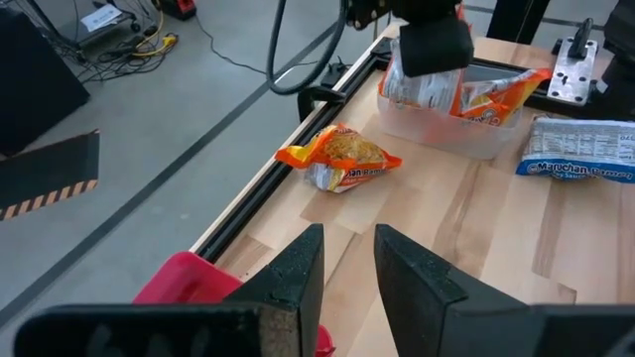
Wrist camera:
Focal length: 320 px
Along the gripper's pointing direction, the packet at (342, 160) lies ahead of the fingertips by 29.5 centimetres.
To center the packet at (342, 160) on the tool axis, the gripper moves 1.7 centimetres to the right and 5.8 centimetres down.
